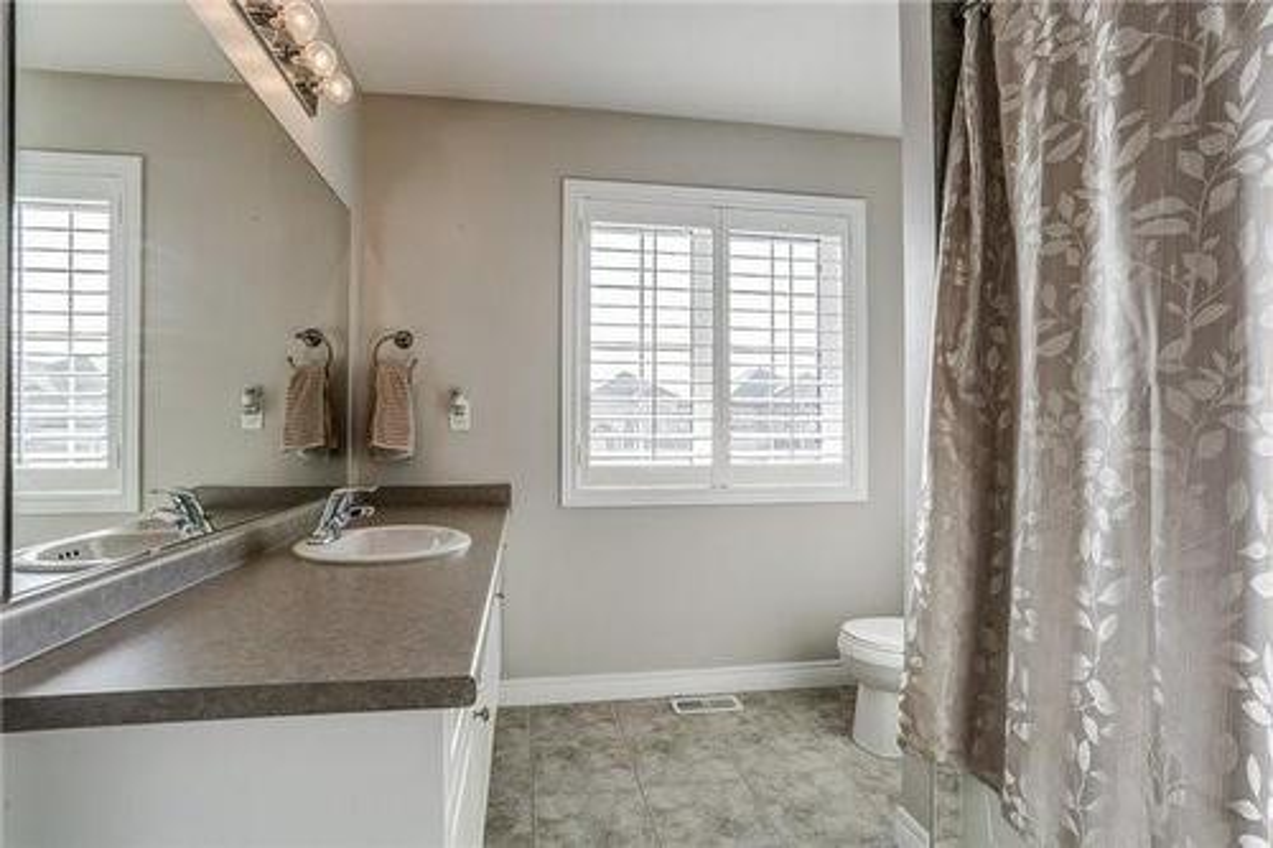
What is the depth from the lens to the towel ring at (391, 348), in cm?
252.9
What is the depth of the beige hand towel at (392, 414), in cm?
243.0
